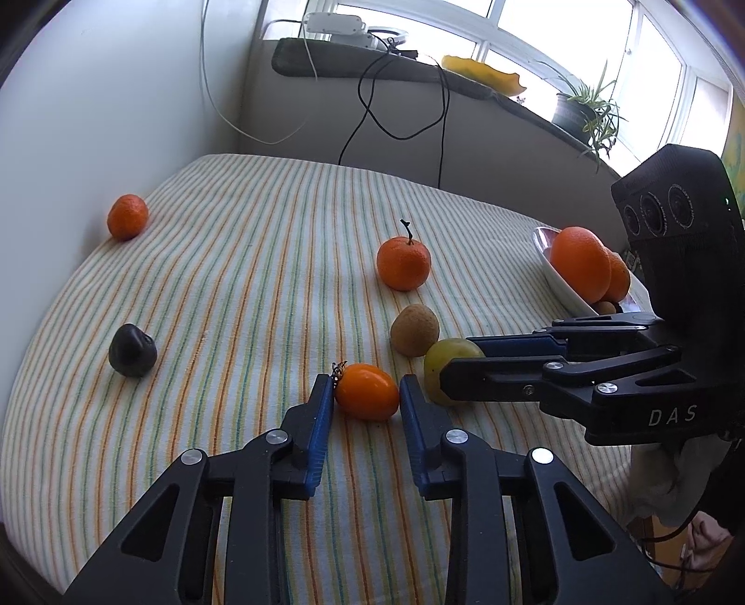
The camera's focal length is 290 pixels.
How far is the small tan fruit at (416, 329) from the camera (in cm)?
14.8
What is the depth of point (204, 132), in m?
0.30
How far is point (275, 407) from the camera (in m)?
0.11
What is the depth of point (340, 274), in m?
0.19
